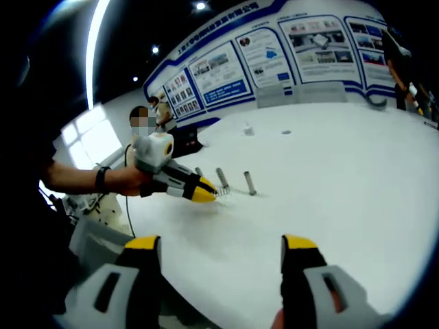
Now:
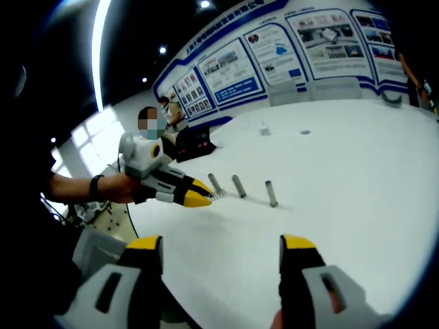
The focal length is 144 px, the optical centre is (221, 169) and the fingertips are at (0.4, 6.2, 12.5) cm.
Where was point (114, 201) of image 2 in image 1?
[121, 193]
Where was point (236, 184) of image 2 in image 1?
[219, 175]
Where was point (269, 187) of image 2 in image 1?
[248, 177]
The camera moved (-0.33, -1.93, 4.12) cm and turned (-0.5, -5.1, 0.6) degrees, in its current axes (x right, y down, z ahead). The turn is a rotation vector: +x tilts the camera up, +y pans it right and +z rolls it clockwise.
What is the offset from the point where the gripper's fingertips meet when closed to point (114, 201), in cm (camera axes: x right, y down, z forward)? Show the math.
Same point in image 1: (121, 193)
Lens distortion: too large to triangulate
Depth ≈ 23.5 cm
Right of the camera ≈ -22.3 cm
Down from the camera ≈ 6.5 cm
Offset = (right, down, depth) - fingertips = (-22.3, 6.5, 23.5) - (0.4, 6.2, 12.5) = (-22.7, 0.3, 11.0) cm
Would the fingertips close on that exact spot? no
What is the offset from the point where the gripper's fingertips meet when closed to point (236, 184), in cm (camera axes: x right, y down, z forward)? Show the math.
Same point in image 1: (219, 175)
Lens distortion: small
Without the rotation = (219, 175) rotated by (0.5, 5.1, -0.6) degrees = (232, 174)
Parallax in y = 174 - 184 = -10 px
Pixels from centre = 174 - 169 = 5 px
Depth = (focal length × move down - pixels from centre × move ahead) / parallax = (144 × (-1.93) - 5 × 4.12) / (-10) = (-277.92 - 20.6) / (-10) = -298.52 / (-10) = 29.9 cm
Right of the camera ≈ 3.0 cm
Down from the camera ≈ 3.0 cm
Offset = (right, down, depth) - fingertips = (3.0, 3.0, 29.9) - (0.4, 6.2, 12.5) = (2.6, -3.2, 17.4) cm
Would the fingertips close on that exact spot? no
